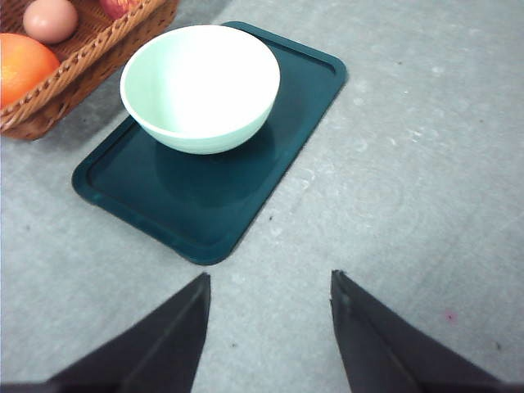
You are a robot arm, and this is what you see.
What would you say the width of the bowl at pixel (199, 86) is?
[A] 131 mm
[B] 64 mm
[A]
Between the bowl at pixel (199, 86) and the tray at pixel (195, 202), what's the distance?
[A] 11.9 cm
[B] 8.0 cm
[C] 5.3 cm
[A]
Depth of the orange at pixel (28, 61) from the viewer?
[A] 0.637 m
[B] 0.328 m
[B]
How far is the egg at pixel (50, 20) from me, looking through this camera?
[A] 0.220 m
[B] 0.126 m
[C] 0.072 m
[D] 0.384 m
[D]
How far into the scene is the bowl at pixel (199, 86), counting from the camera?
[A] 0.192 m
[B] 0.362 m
[B]
